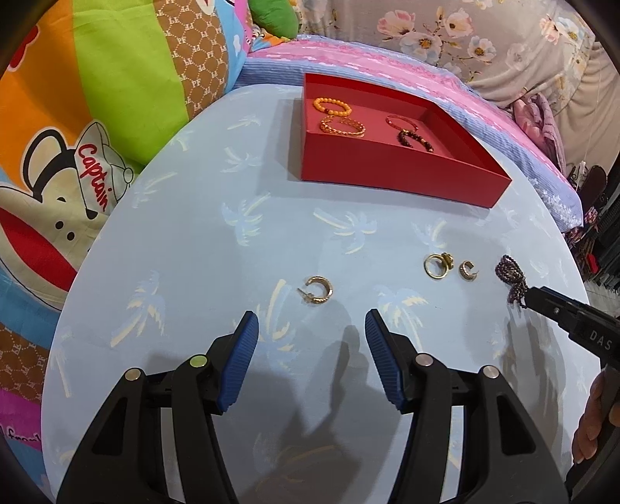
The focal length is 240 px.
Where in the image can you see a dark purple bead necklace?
(512, 277)

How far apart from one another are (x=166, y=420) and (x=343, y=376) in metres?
0.11

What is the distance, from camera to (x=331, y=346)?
0.425 feet

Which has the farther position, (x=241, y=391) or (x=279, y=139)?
(x=279, y=139)

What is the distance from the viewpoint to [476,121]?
0.42 meters

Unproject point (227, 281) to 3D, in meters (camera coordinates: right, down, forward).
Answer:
(-0.052, 0.019, 0.144)

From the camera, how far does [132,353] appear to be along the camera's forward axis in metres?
0.10

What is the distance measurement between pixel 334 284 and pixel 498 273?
16.9cm

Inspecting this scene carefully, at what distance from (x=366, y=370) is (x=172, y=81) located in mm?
366

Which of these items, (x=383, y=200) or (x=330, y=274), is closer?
(x=330, y=274)

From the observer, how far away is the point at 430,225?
19.9 centimetres

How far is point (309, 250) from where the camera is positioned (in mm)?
166

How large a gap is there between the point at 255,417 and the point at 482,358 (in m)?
0.16

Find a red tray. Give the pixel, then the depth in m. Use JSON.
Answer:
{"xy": [388, 171], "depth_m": 0.196}

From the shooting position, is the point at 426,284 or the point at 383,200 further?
the point at 383,200

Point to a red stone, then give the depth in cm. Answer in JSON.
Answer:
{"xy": [438, 266], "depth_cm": 17.4}

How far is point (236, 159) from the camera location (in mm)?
217

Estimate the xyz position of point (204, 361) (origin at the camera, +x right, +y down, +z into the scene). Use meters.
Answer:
(-0.038, 0.040, 0.074)

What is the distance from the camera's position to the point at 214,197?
18.4 centimetres

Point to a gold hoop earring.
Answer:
(319, 300)

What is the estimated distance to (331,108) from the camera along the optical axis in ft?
1.07
